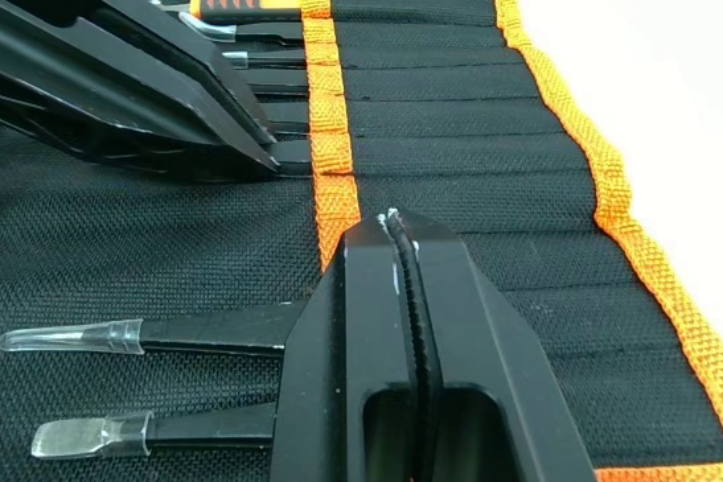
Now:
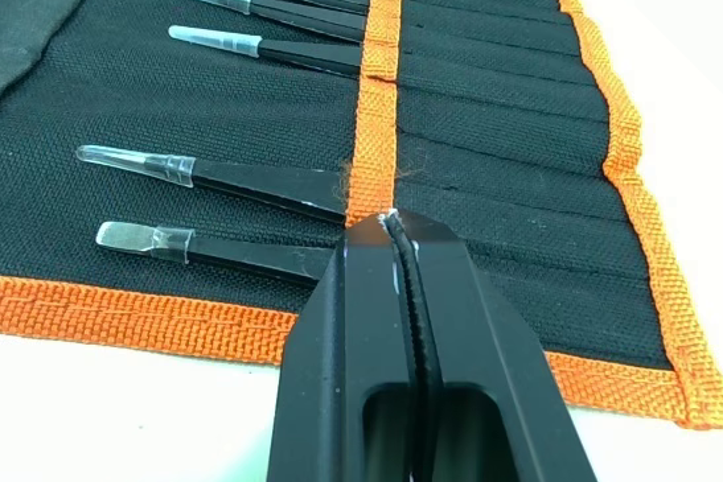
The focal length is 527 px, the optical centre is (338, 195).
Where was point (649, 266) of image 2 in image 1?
[677, 329]
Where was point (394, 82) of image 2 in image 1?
[352, 174]
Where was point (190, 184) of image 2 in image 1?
[141, 350]
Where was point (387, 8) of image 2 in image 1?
[329, 85]
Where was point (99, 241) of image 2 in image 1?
[36, 451]
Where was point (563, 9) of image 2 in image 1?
[510, 44]
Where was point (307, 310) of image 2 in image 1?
on the gripper
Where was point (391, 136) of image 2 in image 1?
hidden
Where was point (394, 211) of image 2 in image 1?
on the gripper
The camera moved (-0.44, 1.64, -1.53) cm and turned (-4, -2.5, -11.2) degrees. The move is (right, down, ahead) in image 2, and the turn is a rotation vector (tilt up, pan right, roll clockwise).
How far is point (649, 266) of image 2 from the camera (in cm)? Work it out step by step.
Match in image 1: (677, 329)
Lens distortion: small
With the camera's turn undone = (677, 329) rotated by (4, 2.5, 11.2) degrees = (674, 359)
Parallax in y = 359 - 266 = 93 px
Pixels from centre = 359 - 195 = 164 px
Depth = (focal length * move down - pixels from centre * move ahead) / parallax = (527 * 1.64 - 164 * (-1.53)) / 93 = (864.28 - (-250.92)) / 93 = 1115.2 / 93 = 12.0 cm
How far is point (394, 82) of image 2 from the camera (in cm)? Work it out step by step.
Match in image 1: (352, 174)
Lens distortion: small
With the camera's turn undone = (352, 174) rotated by (4, 2.5, 11.2) degrees = (382, 143)
Parallax in y = 143 - 82 = 61 px
Pixels from centre = 143 - 195 = -52 px
Depth = (focal length * move down - pixels from centre * move ahead) / parallax = (527 * 1.64 - (-52) * (-1.53)) / 61 = (864.28 - 79.56) / 61 = 784.72 / 61 = 12.9 cm
